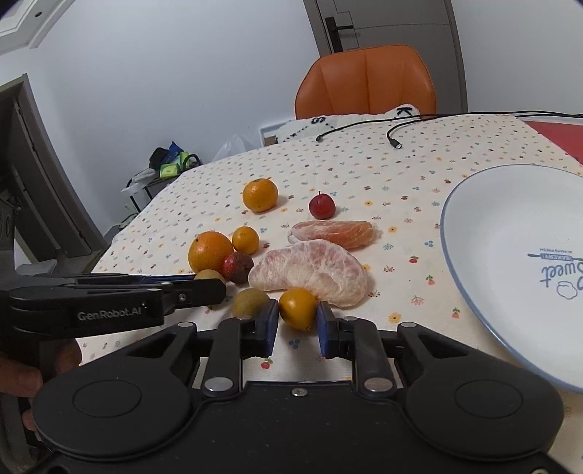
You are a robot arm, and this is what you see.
Q1. To slide the white plate @ (513, 221) toward the centre of the photo, which side of it should you push on, left or right?
A1. right

Q2. If each half of the frame held a separate inventory, which half's inventory, left or right, would contain the white plate @ (513, 221)?
A2. right

